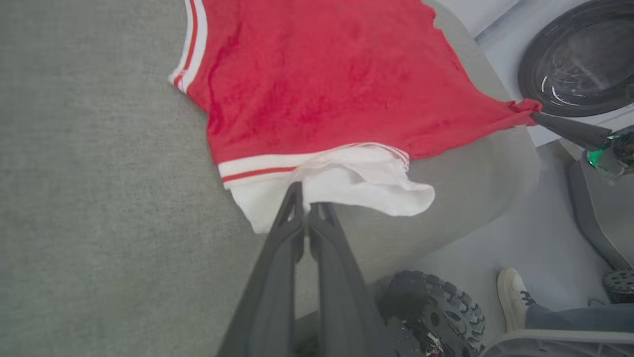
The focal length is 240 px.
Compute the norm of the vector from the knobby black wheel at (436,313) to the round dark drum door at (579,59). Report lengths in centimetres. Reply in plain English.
I'd say 111.3 centimetres.
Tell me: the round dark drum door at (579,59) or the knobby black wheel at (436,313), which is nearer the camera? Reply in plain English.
Looks like the knobby black wheel.
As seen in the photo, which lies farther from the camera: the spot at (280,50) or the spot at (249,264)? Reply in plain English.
I think the spot at (280,50).
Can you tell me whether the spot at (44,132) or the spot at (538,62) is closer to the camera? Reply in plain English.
The spot at (44,132) is closer to the camera.
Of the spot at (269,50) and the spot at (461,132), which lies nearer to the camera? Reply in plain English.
The closer one is the spot at (269,50).
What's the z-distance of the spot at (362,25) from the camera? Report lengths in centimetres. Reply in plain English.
It's roughly 30.4 centimetres from the lens.
